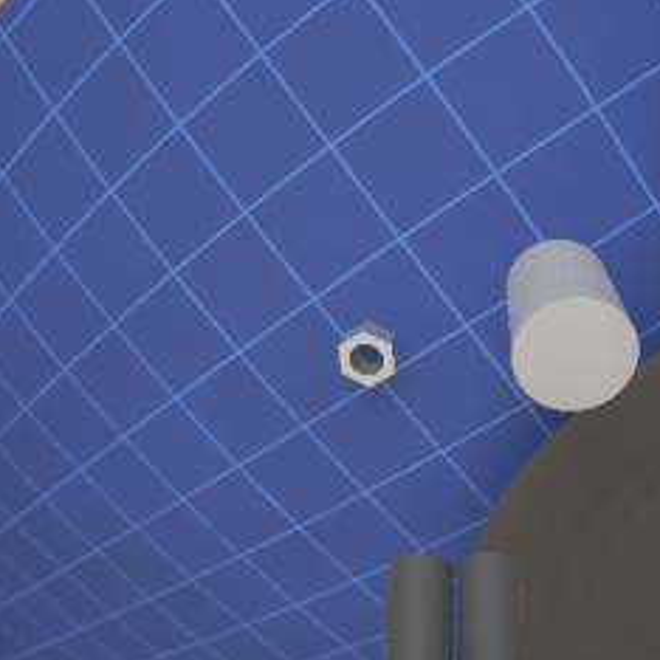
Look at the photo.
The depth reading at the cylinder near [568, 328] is 0.140 m.
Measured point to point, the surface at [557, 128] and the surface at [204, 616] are 0.251 m apart.
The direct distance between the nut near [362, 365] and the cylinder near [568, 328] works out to 0.076 m.
